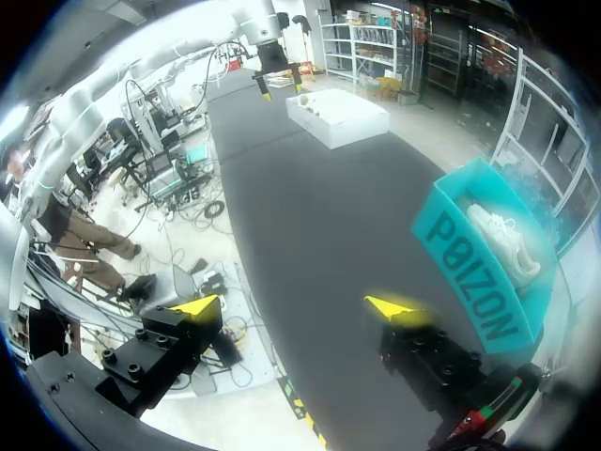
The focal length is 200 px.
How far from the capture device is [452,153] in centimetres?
170.0

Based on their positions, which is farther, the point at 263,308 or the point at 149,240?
the point at 149,240

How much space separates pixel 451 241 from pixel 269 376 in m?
0.99

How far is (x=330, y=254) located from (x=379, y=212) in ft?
0.58

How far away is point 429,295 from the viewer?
0.34 meters

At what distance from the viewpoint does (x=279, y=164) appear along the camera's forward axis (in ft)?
2.11

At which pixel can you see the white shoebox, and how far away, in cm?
[338, 116], 60.7 cm

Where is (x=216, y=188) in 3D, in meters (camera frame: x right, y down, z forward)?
(-0.761, -0.386, 1.821)

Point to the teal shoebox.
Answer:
(479,272)

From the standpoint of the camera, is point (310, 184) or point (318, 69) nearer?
point (310, 184)

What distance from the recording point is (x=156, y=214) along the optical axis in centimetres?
178.7

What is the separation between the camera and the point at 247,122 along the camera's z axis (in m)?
0.91

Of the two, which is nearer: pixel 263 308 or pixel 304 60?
pixel 263 308

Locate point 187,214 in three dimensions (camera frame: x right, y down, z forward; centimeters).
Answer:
(-101.2, -12.4, 169.0)

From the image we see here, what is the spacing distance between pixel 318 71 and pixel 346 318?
563.1 cm

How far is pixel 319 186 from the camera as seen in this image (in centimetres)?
55.6

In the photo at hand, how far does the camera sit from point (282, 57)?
1.237 feet

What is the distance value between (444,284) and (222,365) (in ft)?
3.51

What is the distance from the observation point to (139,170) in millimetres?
2448

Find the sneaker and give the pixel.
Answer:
(507, 240)
